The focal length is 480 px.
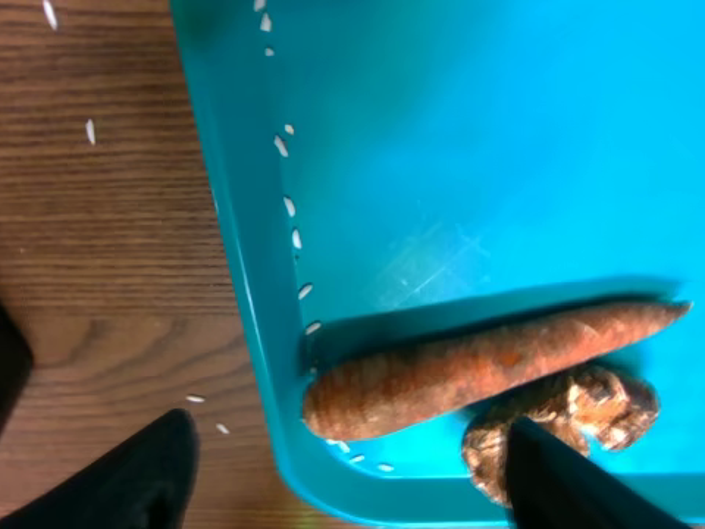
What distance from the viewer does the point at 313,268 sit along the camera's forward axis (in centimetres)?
15.2

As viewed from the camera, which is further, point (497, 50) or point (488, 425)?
point (488, 425)

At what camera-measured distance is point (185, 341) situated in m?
0.17

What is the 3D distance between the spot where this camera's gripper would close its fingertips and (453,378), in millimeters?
63

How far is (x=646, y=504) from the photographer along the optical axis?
0.06 m

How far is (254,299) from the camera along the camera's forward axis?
0.14 meters

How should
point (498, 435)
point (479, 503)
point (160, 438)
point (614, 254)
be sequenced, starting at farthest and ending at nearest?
point (479, 503) > point (498, 435) > point (614, 254) > point (160, 438)

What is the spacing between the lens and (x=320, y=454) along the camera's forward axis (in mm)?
197

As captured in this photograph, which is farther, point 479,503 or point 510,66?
point 479,503

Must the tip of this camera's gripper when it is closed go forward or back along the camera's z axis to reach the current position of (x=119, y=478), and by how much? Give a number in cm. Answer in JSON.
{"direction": "back", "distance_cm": 3.0}

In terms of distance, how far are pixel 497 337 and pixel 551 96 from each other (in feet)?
0.24

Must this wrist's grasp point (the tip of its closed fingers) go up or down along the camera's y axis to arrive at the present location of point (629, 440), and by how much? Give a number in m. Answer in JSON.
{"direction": "down", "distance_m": 0.028}

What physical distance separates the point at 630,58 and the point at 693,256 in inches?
2.66

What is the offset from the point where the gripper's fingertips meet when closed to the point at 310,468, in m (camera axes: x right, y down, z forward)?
(-0.016, 0.049, 0.099)

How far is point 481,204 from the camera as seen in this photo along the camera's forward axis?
13.9cm

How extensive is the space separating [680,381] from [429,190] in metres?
0.12

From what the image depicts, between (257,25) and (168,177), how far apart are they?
0.05 metres

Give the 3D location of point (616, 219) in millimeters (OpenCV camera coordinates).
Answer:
(78, -13, 140)

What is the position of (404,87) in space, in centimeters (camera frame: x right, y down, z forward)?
(1.3, -4.5, 12.2)

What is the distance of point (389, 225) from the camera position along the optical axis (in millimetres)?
143

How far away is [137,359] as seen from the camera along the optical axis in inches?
7.07

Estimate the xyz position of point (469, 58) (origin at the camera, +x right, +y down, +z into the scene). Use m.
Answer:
(0.029, -0.051, 0.117)

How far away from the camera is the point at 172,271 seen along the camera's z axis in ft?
0.52

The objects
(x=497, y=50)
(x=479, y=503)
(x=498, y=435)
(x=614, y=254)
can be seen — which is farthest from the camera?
(x=479, y=503)

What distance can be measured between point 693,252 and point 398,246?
90mm

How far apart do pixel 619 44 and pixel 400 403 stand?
4.52 inches

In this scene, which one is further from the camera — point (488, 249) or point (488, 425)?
point (488, 425)
